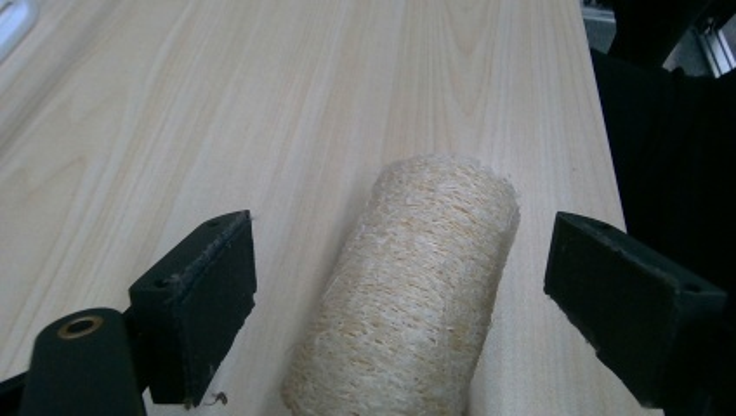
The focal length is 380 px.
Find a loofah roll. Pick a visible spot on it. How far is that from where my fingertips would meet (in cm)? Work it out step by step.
Where the fingertips would meet: pixel (400, 233), depth ≈ 11.4 cm
Loofah roll: pixel (387, 354), depth ≈ 8.7 cm
Forward = object depth − fingertip depth = 8.7 − 11.4 = -2.7 cm
Right of the fingertips ≈ -0.5 cm
Down from the fingertips ≈ 2.7 cm
Total distance = √(forward² + right² + down²) = √((-2.7)² + (-0.5)² + 2.7²) = 3.9 cm
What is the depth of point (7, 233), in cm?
14.6
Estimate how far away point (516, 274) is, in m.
0.148
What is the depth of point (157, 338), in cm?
6.4
